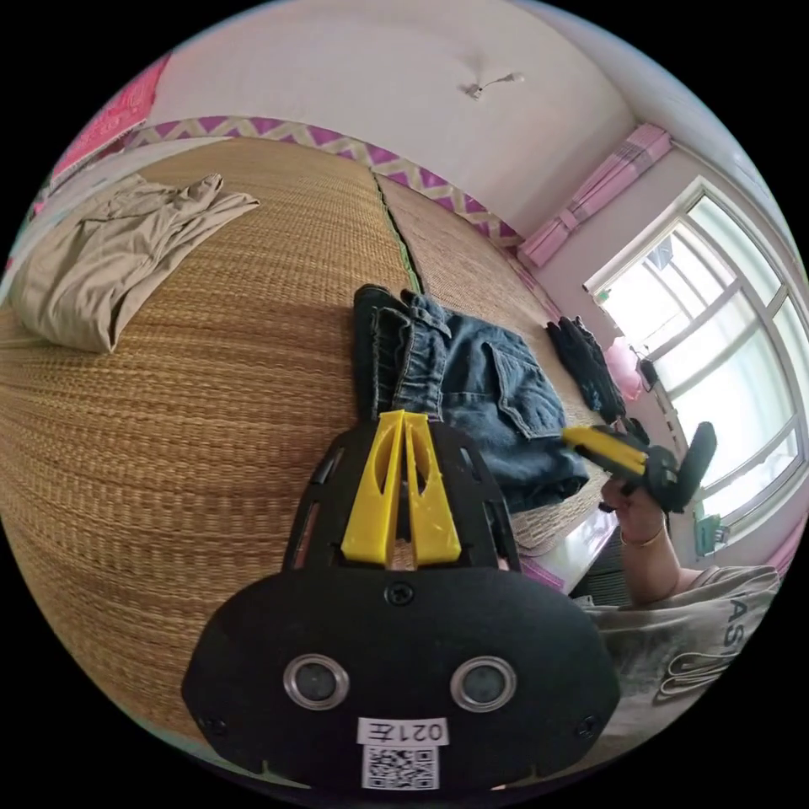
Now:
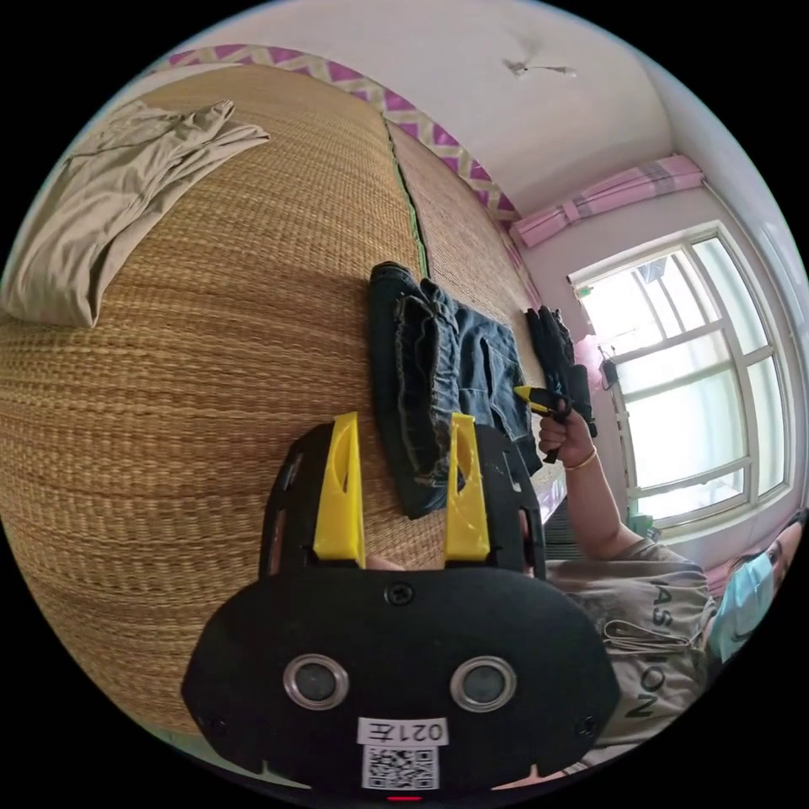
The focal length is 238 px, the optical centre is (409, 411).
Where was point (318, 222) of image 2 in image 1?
[305, 266]
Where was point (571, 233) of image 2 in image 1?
[575, 241]
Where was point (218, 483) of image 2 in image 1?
[195, 482]
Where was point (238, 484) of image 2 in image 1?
[213, 485]
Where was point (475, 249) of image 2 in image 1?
[479, 274]
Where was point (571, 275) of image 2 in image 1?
[586, 283]
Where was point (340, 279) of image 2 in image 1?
[326, 309]
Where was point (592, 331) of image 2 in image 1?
[619, 333]
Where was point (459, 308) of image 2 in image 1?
[454, 315]
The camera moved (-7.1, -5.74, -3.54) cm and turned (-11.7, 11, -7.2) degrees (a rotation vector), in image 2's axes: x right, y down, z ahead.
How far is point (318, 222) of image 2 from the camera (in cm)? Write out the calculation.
Same point in image 1: (305, 266)
Lens distortion: too large to triangulate
Estimated depth ~ 31.9 cm
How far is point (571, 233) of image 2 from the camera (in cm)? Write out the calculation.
Same point in image 1: (575, 241)
Lens distortion: too large to triangulate
Estimated depth ~ 202.8 cm
